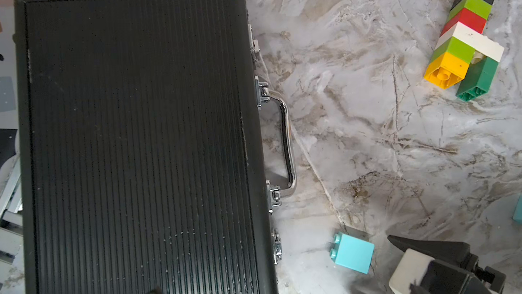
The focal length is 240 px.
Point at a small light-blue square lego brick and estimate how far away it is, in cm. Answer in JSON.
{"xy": [351, 252], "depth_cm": 26.9}
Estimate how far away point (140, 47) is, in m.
0.218
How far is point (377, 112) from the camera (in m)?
0.302
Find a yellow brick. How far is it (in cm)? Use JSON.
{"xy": [447, 69], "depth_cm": 28.3}
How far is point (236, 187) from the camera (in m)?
0.216
